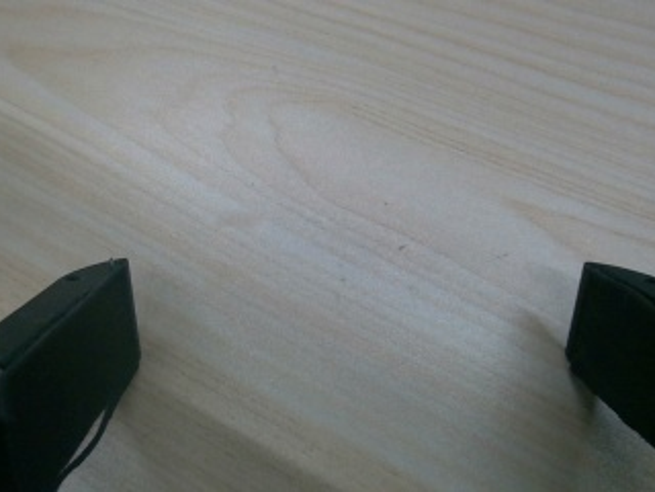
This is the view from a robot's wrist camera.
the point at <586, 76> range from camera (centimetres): 13.5
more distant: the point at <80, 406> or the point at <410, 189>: point at <410, 189>
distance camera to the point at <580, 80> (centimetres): 13.4
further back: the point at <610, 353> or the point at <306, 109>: point at <306, 109>
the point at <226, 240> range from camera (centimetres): 10.7
